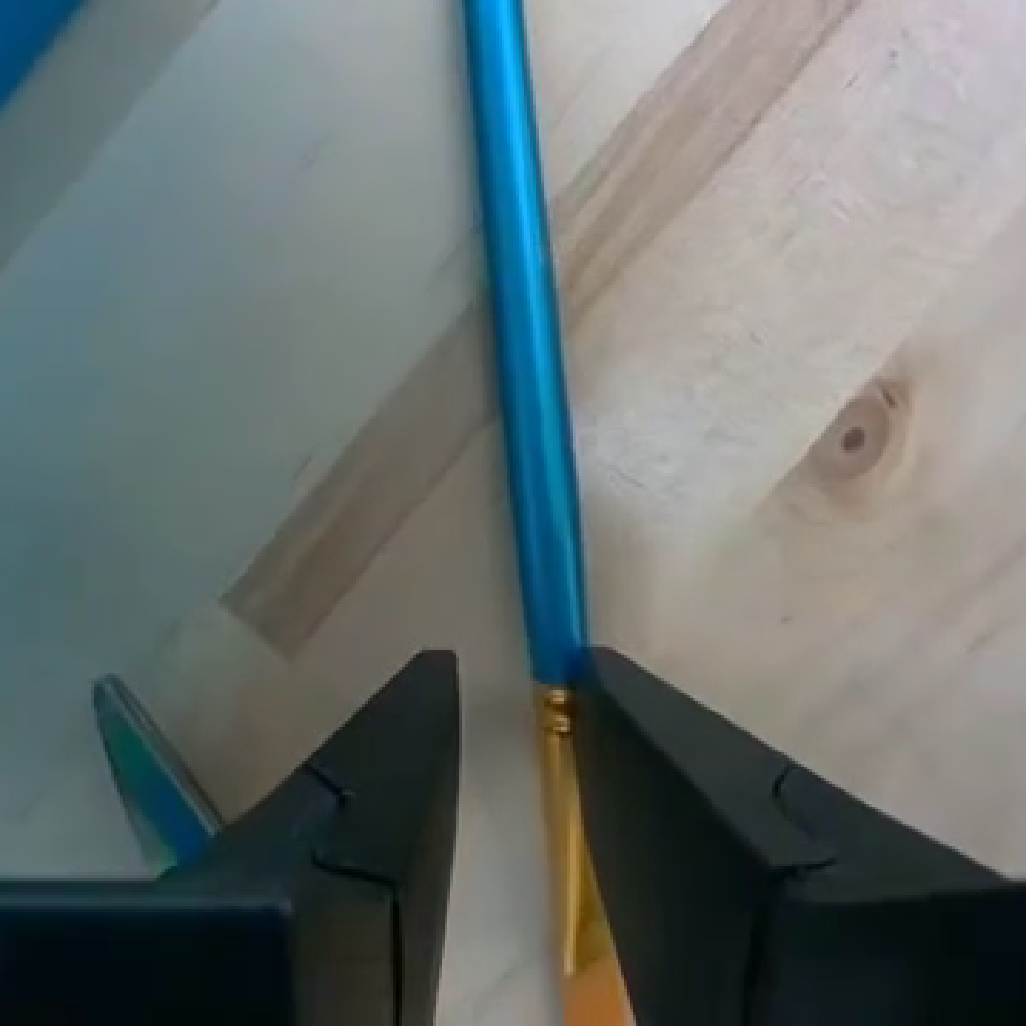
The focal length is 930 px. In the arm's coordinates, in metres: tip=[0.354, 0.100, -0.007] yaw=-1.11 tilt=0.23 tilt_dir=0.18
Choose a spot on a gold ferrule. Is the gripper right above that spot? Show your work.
Gold ferrule: pixel (557, 748)
Spot straight below the gripper: (515, 672)
Error right in the picture ~ 0.005 m
Error up in the picture ~ -0.009 m
Picture right, in the arm's axes = (cos(yaw), sin(yaw)) = (cos(-1.11), sin(-1.11)) = (0.445, -0.896)
Picture up, in the arm's axes = (-sin(yaw), cos(yaw)) = (0.896, 0.445)
Move = error right * picture right + error up * picture up = 0.005 * (0.445, -0.896) + (-0.009) * (0.896, 0.445) = (-0.006, -0.008) m
Goal = tip + move = (0.354, 0.100) + (-0.006, -0.008) = (0.348, 0.092) m
Distance to move = sqrt((-0.006)**2 + (-0.008)**2) = 0.010 m
Lined up (within 0.02 m)? 0.010 < 0.02, so yes
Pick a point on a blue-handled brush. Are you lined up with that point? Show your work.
Blue-handled brush: pixel (511, 340)
Spot straight below the gripper: (515, 672)
Error right in the picture ~ -0.001 m
Error up in the picture ~ 0.041 m
Picture right, in the arm's axes = (cos(yaw), sin(yaw)) = (cos(-1.11), sin(-1.11)) = (0.445, -0.896)
Picture up, in the arm's axes = (-sin(yaw), cos(yaw)) = (0.896, 0.445)
Move = error right * picture right + error up * picture up = -0.001 * (0.445, -0.896) + 0.041 * (0.896, 0.445) = (0.036, 0.019) m
Goal = tip + move = (0.354, 0.100) + (0.036, 0.019) = (0.390, 0.119) m
Distance to move = sqrt(0.036**2 + 0.019**2) = 0.041 m
Lined up (within 0.02 m)? 0.041 >= 0.02, so no
